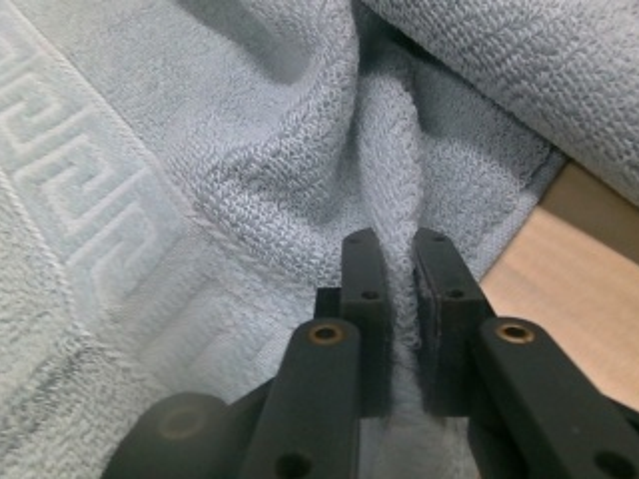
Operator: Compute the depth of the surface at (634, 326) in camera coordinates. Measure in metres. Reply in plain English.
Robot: Its depth is about 0.111 meters.
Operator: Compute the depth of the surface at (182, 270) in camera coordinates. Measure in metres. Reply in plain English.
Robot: Its depth is about 0.123 meters.
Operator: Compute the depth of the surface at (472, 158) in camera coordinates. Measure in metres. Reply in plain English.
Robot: Its depth is about 0.131 meters.
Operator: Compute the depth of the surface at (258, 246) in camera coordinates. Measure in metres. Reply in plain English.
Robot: Its depth is about 0.118 meters.
